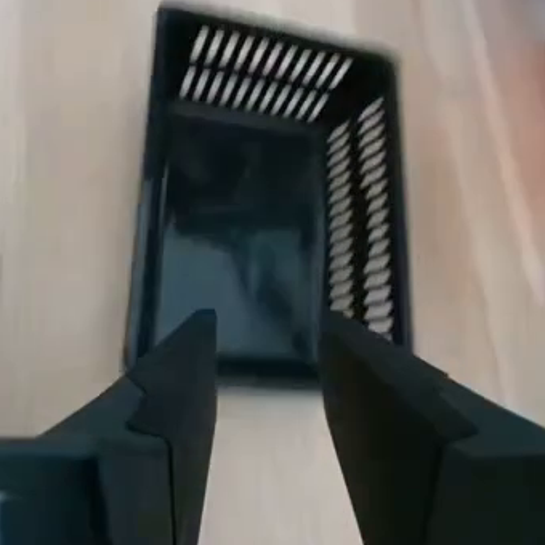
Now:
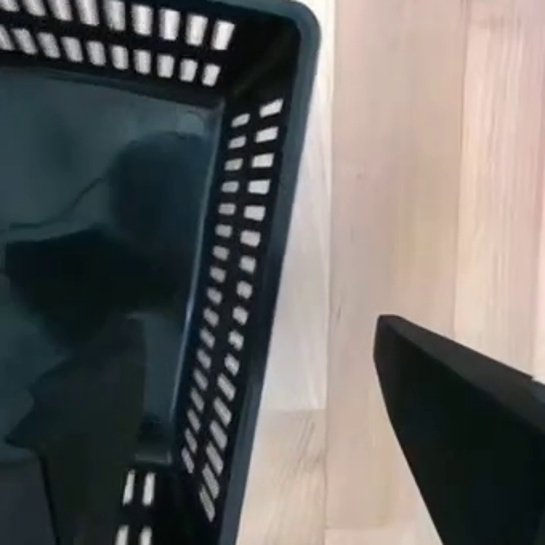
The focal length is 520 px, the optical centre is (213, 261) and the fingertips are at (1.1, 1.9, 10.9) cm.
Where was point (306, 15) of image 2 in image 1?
[395, 53]
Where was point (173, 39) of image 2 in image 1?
[309, 81]
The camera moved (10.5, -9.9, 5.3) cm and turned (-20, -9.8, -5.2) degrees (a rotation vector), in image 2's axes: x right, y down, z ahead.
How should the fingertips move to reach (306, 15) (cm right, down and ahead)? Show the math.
Same point in image 1: (395, 53)
Lens distortion: small
Corrected for the turn = (395, 53) rotated by (20, 9.8, 5.2) degrees = (602, -211)
Parallax in x = 602 − 306 = 296 px
Pixels from centre = 602 − 213 = 389 px
Depth = (focal length × move right − pixels from centre × move ahead) / parallax = (520 × 10.5 − 389 × 5.3) / 296 = (5460 − 2061.7) / 296 = 3398.3 / 296 = 11.5 cm
Right of the camera = (x − centre x) × depth / focal length = (306 − 213) × 11.5 / 520 = 2.1 cm
Down from the camera = (y − centre y) × depth / focal length = (15 − 261) × 11.5 / 520 = -5.4 cm
From the fingertips = (right, down, depth) − fingertips = (2.1, -5.4, 11.5) − (1.1, 1.9, 10.9) = (1.0, -7.3, 0.6) cm
Between the fingers? no
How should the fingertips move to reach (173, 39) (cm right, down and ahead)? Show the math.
Same point in image 1: (309, 81)
Lens distortion: small
Corrected for the turn = (309, 81) rotated by (20, 9.8, 5.2) degrees = (470, -163)
Parallax in x = 470 − 173 = 297 px
Pixels from centre = 470 − 213 = 257 px
Depth = (focal length × move right − pixels from centre × move ahead) / parallax = (520 × 10.5 − 257 × 5.3) / 297 = (5460 − 1362.1) / 297 = 4097.9 / 297 = 13.8 cm
Right of the camera = (x − centre x) × depth / focal length = (173 − 213) × 13.8 / 520 = -1.1 cm
Down from the camera = (y − centre y) × depth / focal length = (39 − 261) × 13.8 / 520 = -5.9 cm
From the fingertips = (right, down, depth) − fingertips = (-1.1, -5.9, 13.8) − (1.1, 1.9, 10.9) = (-2.2, -7.8, 2.9) cm
Between the fingers? no
